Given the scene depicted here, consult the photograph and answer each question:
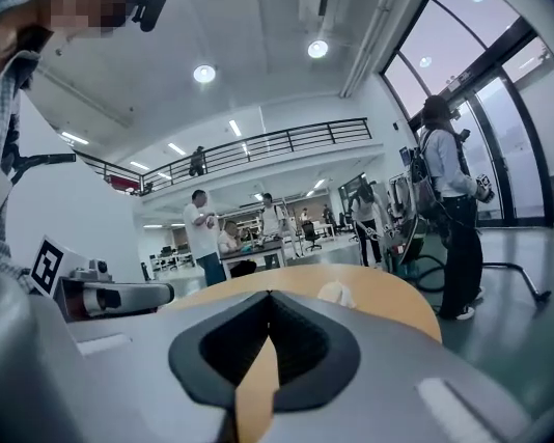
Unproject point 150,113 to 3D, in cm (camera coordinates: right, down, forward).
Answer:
(-321.7, -274.2, 283.9)

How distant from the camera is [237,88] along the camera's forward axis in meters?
2.94

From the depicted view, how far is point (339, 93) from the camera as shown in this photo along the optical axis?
3.34 meters

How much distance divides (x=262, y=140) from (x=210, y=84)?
185.2cm

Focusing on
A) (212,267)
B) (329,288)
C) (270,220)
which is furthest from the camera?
(270,220)

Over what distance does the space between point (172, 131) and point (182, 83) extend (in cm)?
138.7

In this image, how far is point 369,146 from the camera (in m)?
3.29

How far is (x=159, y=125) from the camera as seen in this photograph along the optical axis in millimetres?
3180

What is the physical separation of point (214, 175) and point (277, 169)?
154.3cm

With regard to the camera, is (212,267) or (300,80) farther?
(300,80)

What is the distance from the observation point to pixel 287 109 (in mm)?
3522

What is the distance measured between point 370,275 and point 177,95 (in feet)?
15.40

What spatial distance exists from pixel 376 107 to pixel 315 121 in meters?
1.52

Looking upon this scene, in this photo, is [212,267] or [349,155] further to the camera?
[349,155]

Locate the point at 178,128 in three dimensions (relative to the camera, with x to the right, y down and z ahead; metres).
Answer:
(-2.664, -2.531, 3.450)

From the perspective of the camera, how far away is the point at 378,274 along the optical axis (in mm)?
514

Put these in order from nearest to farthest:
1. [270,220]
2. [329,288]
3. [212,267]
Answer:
1. [329,288]
2. [212,267]
3. [270,220]

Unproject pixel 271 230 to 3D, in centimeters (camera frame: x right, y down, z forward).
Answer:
(-10.4, 17.1, 285.1)

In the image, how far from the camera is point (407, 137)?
2.42 meters

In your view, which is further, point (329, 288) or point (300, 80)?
point (300, 80)

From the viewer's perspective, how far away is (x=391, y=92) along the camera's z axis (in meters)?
2.37

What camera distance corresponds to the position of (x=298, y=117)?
3.52m

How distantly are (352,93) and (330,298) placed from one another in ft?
16.32
